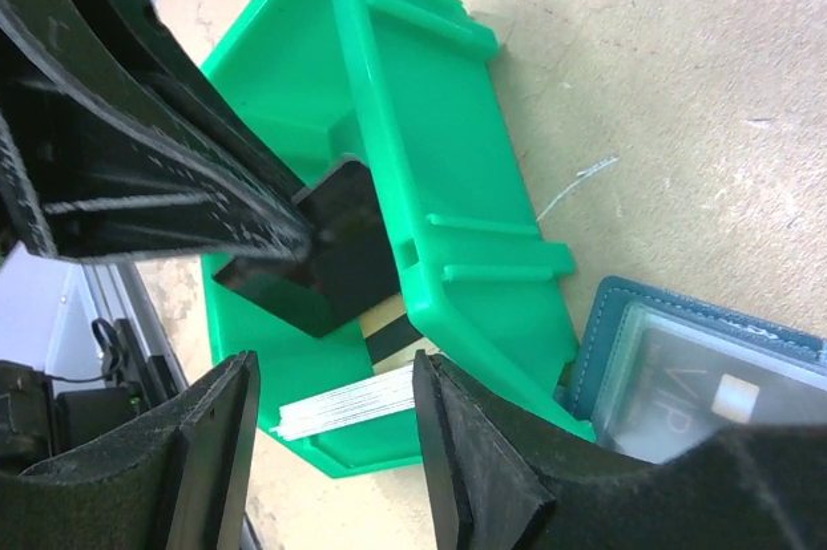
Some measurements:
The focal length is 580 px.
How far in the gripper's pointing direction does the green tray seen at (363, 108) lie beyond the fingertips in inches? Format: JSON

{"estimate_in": 2}

